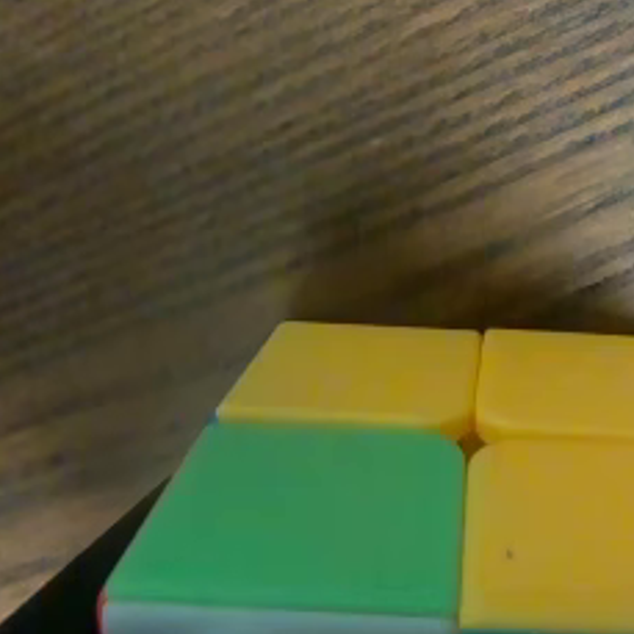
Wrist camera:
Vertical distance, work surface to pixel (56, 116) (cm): 0.0
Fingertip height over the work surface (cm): 1.6
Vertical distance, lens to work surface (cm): 9.9
